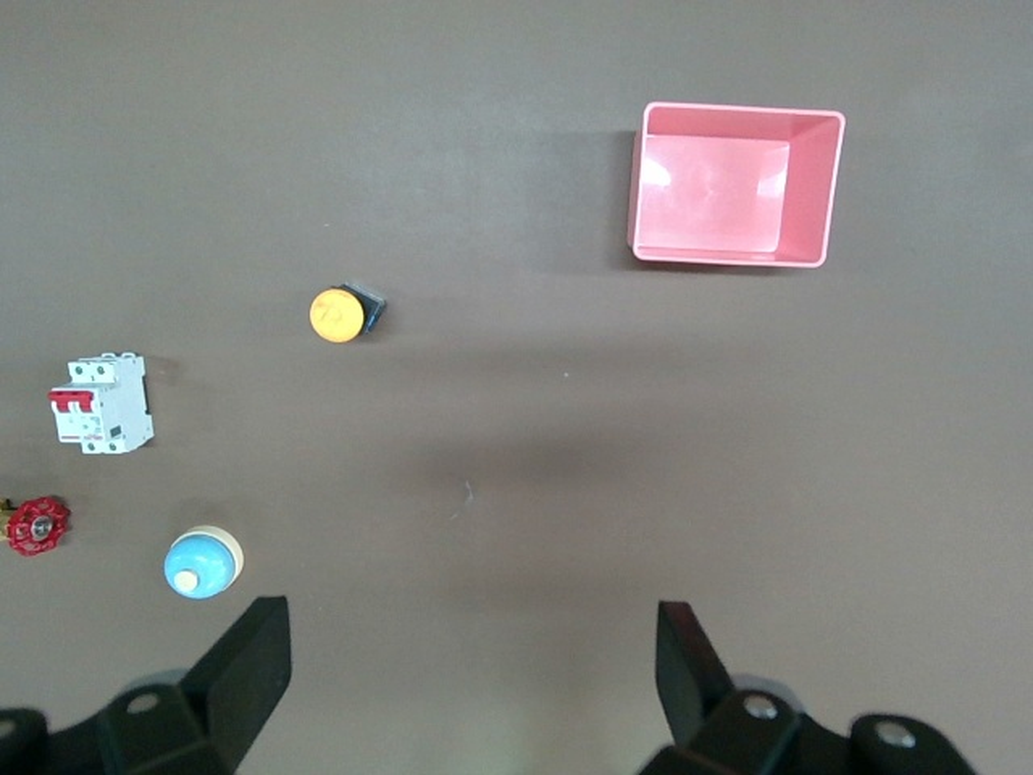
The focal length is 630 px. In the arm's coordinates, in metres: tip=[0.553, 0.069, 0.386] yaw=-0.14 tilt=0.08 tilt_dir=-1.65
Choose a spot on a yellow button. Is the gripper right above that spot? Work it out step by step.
Yellow button: at (334, 314)
Spot straight below the gripper: (501, 371)
Error right in the image: about -0.119 m
Error up in the image: about 0.059 m
Image right, in the arm's axes = (cos(yaw), sin(yaw)) = (cos(-0.14), sin(-0.14)) = (0.990, -0.140)
Image up, in the arm's axes = (-sin(yaw), cos(yaw)) = (0.140, 0.990)
Move = error right * image right + error up * image up = -0.119 * (0.990, -0.140) + 0.059 * (0.140, 0.990) = (-0.110, 0.075) m
New position = tip + move = (0.553, 0.069) + (-0.110, 0.075) = (0.443, 0.144) m
Length of the move = sqrt((-0.110)^2 + 0.075^2) = 0.133 m
Lined up (within 0.02 m)? 0.133 >= 0.02, so no
